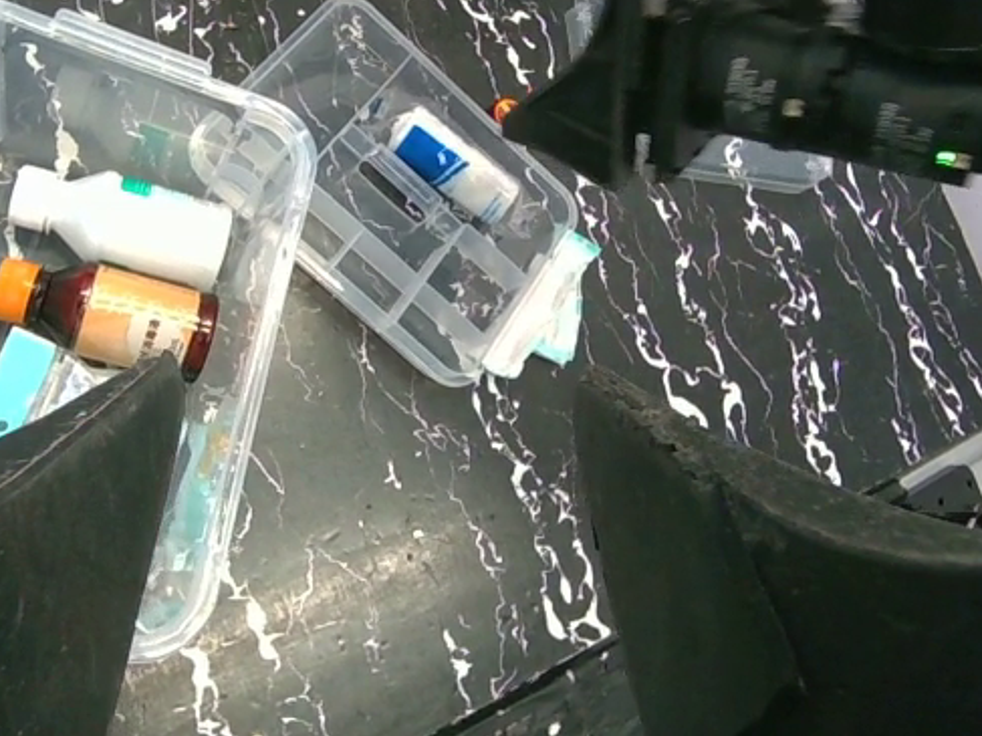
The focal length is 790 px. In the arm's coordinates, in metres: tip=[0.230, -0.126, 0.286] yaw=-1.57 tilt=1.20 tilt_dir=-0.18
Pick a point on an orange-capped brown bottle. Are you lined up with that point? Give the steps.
Orange-capped brown bottle: pixel (117, 317)
Going straight down, the gripper lands at: (153, 461)
Gap right in the picture ≈ -0.027 m
Gap up in the picture ≈ 0.059 m
Picture right, in the arm's axes = (cos(yaw), sin(yaw)) = (cos(-1.57), sin(-1.57)) = (0.001, -1.000)
Picture up, in the arm's axes = (-sin(yaw), cos(yaw)) = (1.000, 0.001)
Move = gap right · picture right + gap up · picture up = -0.027 · (0.001, -1.000) + 0.059 · (1.000, 0.001) = (0.059, 0.027) m
Target = tip + move = (0.230, -0.126) + (0.059, 0.027) = (0.289, -0.099) m
Distance to move = √(0.059² + 0.027²) = 0.065 m
Lined up (within 0.02 m)? 0.065 ≥ 0.02, so no
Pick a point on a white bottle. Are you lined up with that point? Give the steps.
White bottle: pixel (162, 232)
Going straight down, the gripper lands at: (153, 461)
Gap right in the picture ≈ -0.011 m
Gap up in the picture ≈ 0.102 m
Picture right, in the arm's axes = (cos(yaw), sin(yaw)) = (cos(-1.57), sin(-1.57)) = (0.001, -1.000)
Picture up, in the arm's axes = (-sin(yaw), cos(yaw)) = (1.000, 0.001)
Move = gap right · picture right + gap up · picture up = -0.011 · (0.001, -1.000) + 0.102 · (1.000, 0.001) = (0.102, 0.011) m
Target = tip + move = (0.230, -0.126) + (0.102, 0.011) = (0.332, -0.115) m
Distance to move = √(0.102² + 0.011²) = 0.103 m
Lined up (within 0.02 m)? 0.103 ≥ 0.02, so no
